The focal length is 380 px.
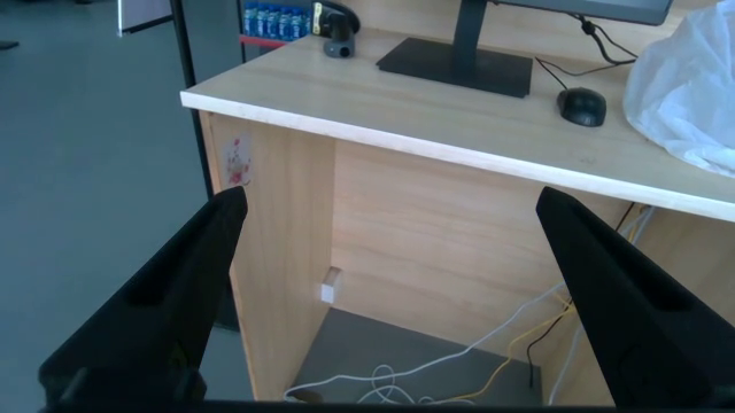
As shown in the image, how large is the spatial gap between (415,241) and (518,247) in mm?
267

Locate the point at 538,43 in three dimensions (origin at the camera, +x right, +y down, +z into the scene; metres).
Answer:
(0.327, -0.333, 0.705)

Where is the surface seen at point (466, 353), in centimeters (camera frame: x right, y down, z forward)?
(32.5, 43.6, 120.6)

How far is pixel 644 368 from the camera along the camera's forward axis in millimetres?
80

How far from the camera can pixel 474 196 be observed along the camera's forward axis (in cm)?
90.9

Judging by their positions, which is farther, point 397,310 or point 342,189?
point 397,310

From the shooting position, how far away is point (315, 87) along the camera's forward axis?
47.2 cm

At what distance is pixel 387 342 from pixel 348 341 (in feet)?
0.421

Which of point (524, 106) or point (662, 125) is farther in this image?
point (524, 106)

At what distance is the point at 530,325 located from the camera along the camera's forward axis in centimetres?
110.3

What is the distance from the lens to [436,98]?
48.2 centimetres

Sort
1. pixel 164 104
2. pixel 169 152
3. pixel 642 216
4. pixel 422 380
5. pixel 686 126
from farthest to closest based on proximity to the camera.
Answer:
pixel 164 104 → pixel 169 152 → pixel 422 380 → pixel 642 216 → pixel 686 126

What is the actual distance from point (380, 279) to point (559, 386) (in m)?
0.576

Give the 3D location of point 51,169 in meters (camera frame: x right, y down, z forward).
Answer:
(-1.566, -0.248, 1.860)

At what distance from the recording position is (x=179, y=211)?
1660 millimetres

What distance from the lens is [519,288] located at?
104.2 centimetres

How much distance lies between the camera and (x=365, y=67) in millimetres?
559

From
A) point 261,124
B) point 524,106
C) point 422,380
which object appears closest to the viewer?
point 524,106

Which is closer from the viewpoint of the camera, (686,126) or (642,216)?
(686,126)

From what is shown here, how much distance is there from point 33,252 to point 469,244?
1661 millimetres

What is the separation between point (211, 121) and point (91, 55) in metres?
3.166

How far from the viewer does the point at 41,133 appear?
2068mm

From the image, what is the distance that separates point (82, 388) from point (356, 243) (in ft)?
3.420
